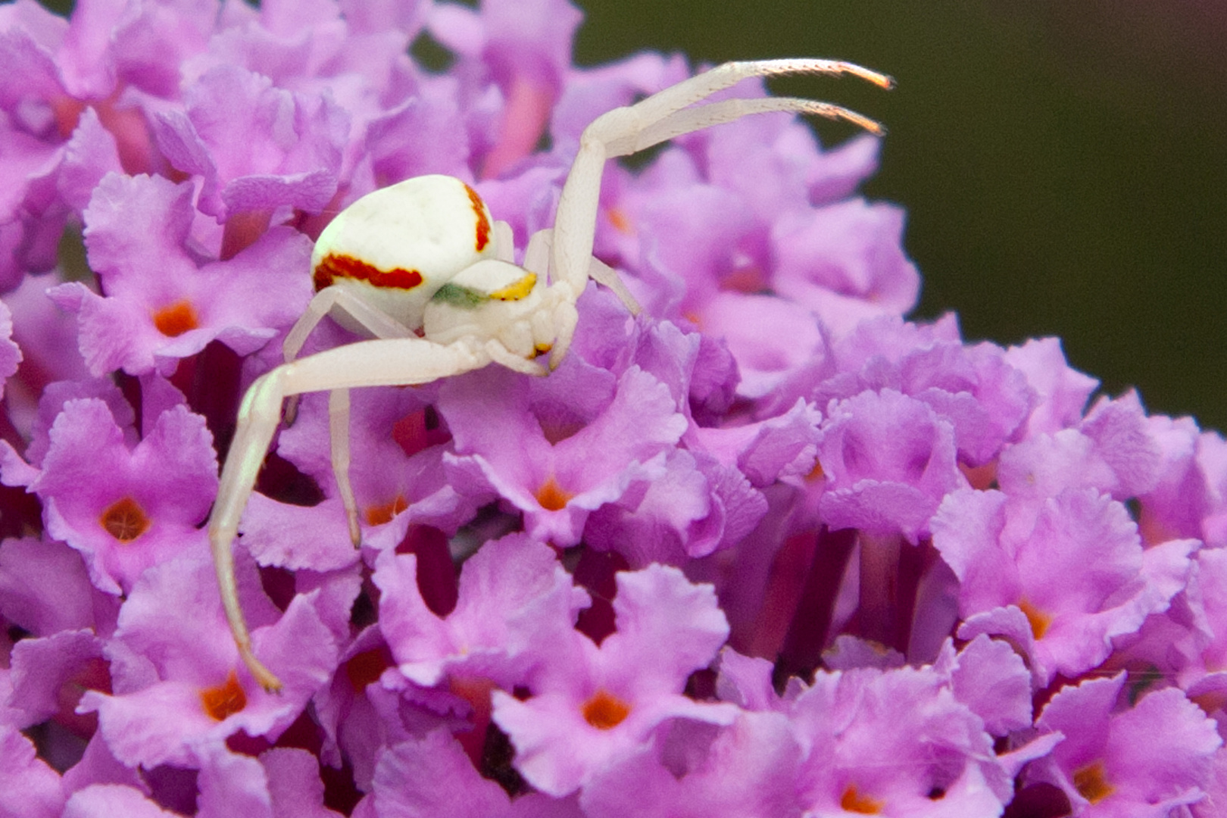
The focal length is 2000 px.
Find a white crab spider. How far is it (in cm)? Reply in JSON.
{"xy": [459, 289], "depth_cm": 6.7}
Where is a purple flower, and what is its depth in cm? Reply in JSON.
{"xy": [176, 281], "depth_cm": 6.8}
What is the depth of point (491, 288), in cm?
6.6
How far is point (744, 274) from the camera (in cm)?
8.4
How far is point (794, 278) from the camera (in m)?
0.08
